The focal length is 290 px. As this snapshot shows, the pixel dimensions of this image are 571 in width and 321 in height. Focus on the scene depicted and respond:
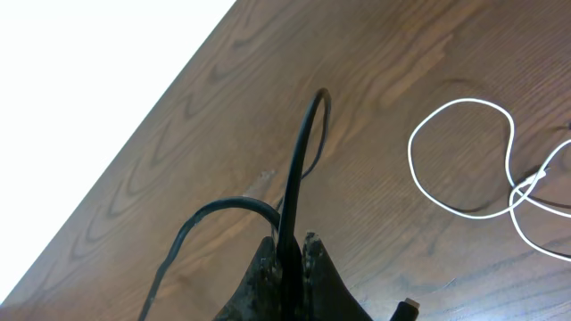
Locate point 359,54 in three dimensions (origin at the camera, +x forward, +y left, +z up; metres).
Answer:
(0.416, -0.111, 0.151)

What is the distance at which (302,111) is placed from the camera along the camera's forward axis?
0.454 metres

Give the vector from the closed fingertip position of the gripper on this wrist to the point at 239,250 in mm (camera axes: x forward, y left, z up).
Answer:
(398, 73, -120)

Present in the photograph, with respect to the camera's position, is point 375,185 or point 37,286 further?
point 37,286

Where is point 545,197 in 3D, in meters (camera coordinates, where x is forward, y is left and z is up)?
(0.303, -0.278, -0.041)

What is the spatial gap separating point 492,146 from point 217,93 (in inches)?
17.32

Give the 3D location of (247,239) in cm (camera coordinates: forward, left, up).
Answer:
(48.7, 5.9, -13.5)

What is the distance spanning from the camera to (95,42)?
466 millimetres

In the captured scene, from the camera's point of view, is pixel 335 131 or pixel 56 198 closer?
pixel 335 131

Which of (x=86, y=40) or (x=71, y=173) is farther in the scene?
(x=71, y=173)

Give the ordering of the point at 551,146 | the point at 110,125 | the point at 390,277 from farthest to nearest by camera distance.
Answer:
the point at 110,125
the point at 390,277
the point at 551,146

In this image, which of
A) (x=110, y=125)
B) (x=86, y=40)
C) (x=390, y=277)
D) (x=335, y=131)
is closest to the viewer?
(x=390, y=277)

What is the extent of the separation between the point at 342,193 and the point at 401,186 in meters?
0.081

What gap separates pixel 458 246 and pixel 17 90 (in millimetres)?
681

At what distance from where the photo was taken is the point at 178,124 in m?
0.594

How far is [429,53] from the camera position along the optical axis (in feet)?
1.215

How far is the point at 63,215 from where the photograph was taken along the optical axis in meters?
0.769

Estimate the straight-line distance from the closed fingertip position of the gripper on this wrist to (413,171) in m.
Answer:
0.322

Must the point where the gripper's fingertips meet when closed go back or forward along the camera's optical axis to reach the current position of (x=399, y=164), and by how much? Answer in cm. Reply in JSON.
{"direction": "forward", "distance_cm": 28.3}

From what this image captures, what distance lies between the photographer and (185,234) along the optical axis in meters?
0.560

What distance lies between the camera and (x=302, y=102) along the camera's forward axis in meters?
0.456

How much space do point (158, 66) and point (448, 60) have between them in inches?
19.68

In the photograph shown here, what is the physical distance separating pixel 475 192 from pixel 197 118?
471 millimetres

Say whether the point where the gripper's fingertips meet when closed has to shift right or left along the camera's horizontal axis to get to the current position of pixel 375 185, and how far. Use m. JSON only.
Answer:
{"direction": "right", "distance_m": 0.125}

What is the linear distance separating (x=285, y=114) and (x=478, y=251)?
31.7 cm

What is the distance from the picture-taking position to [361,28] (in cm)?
41.8

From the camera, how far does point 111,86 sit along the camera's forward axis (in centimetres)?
54.5
